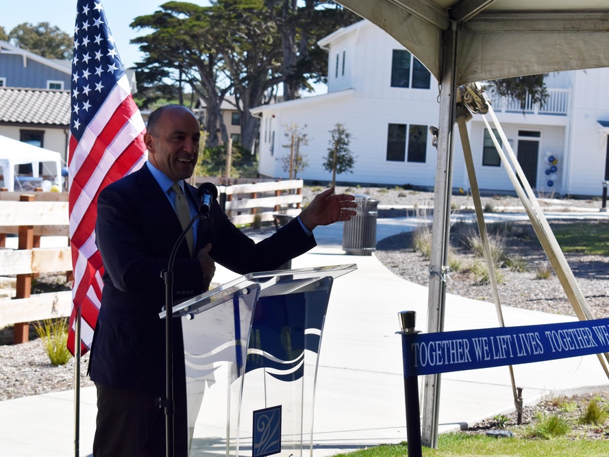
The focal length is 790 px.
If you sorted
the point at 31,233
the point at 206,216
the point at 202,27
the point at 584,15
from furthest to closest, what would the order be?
the point at 202,27 → the point at 31,233 → the point at 584,15 → the point at 206,216

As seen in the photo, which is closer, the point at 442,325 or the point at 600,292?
the point at 442,325

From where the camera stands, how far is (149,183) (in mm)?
3223

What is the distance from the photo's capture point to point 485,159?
114ft

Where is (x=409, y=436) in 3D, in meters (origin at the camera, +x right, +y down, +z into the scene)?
(0.43, 0.86, 3.27)

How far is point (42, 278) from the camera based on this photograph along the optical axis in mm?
11722

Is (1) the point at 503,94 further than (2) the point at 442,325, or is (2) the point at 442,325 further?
(1) the point at 503,94

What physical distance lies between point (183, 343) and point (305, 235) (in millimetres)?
928

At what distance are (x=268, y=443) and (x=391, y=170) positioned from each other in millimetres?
32095

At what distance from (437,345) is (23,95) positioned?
38.7m

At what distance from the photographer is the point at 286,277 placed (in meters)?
2.82

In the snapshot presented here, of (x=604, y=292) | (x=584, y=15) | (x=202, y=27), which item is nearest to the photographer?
(x=584, y=15)

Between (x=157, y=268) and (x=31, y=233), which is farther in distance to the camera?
(x=31, y=233)

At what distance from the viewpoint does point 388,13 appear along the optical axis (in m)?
4.55

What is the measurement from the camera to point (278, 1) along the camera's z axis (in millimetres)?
47350

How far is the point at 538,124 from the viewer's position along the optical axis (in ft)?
113

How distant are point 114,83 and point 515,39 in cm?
253

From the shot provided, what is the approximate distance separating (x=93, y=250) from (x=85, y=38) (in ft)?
4.42

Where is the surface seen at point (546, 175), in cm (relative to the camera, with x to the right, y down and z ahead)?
(1076, -235, 3506)

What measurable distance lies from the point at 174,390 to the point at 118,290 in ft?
1.48

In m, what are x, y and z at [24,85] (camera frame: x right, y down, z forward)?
(-16.62, -8.49, 47.32)

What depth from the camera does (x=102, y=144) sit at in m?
4.99

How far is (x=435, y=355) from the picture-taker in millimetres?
3389
